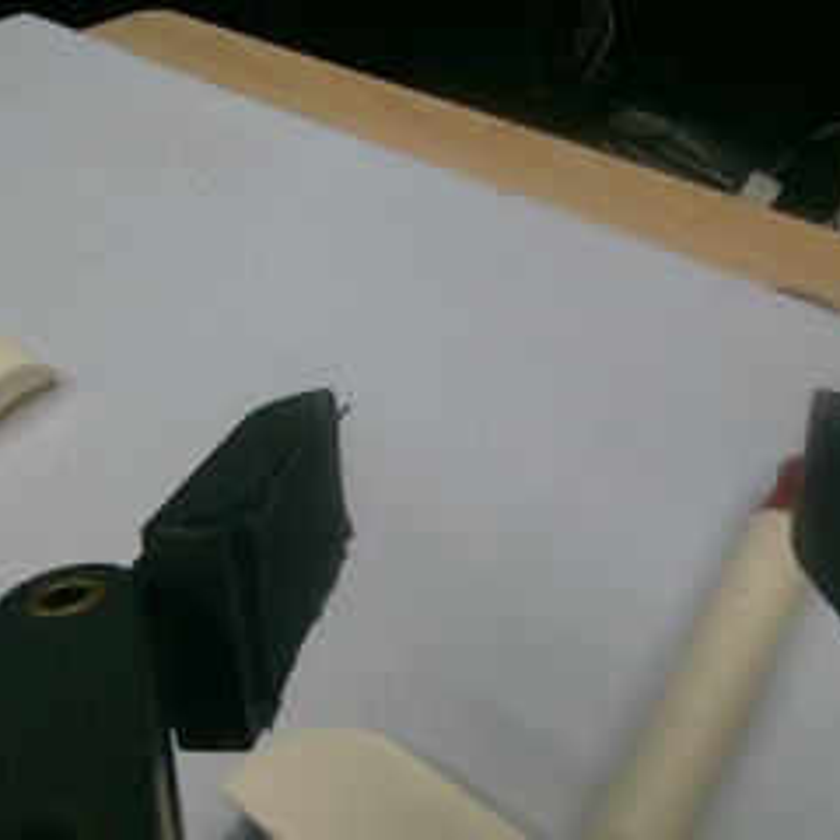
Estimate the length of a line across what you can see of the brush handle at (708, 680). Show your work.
Actual size ~ 1.9 cm
Edges: (680, 666), (748, 700)
Apparent size = sqrt((748 - 680)**2 + (700 - 666)**2) = 76 px
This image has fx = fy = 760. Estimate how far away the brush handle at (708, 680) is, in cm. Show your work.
Distance = focal length * actual size / apparent size = 760 * 1.9 / 76 = 19.0 cm
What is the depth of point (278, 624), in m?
0.075
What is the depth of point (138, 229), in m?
0.348
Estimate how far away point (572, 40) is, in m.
1.728
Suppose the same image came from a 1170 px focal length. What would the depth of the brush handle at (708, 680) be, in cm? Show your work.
Distance = focal length * actual size / apparent size = 1170 * 1.9 / 76 = 29.2 cm
